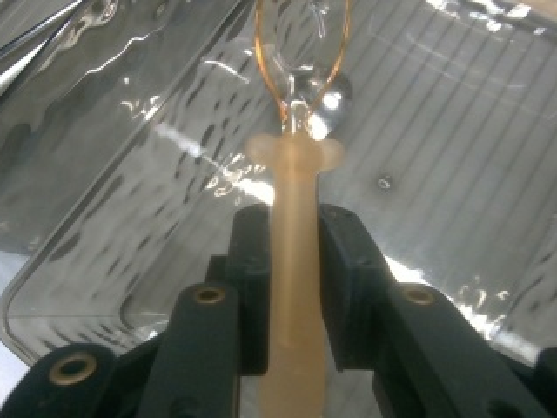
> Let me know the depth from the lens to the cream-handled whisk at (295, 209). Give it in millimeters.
86 mm.
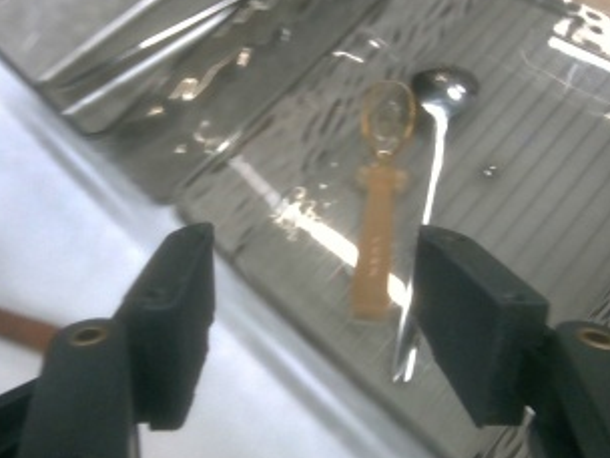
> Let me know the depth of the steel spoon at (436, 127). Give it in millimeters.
250 mm.
